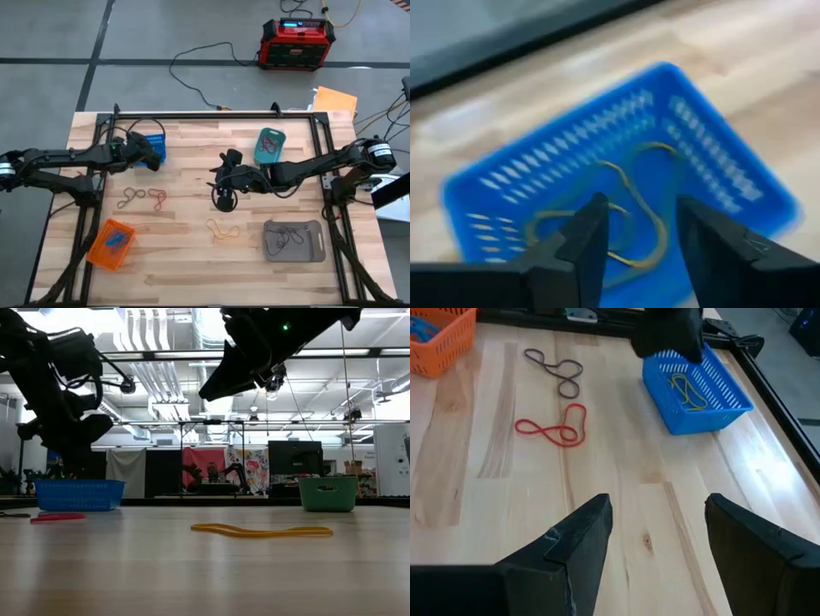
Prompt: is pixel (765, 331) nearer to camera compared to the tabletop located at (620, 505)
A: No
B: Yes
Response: A

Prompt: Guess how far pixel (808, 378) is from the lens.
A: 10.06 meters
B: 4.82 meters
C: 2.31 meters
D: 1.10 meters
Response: C

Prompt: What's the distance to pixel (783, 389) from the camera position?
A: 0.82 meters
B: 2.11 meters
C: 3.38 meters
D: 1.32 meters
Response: B

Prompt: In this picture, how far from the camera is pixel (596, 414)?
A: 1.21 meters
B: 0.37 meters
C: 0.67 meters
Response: B

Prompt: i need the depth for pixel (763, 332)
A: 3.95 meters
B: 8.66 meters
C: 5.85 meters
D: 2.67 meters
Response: D

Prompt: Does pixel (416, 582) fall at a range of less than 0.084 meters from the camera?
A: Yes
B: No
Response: A

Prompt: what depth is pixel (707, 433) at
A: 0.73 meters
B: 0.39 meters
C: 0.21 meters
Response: B

